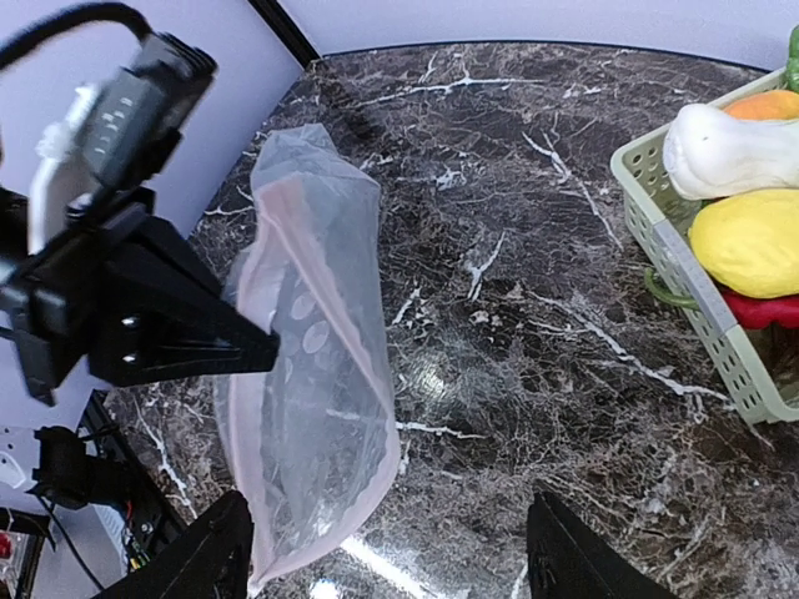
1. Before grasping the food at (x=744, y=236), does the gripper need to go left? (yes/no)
No
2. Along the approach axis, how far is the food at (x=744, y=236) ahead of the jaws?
11 centimetres
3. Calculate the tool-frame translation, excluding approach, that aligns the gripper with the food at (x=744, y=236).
19 centimetres to the right / 4 centimetres up
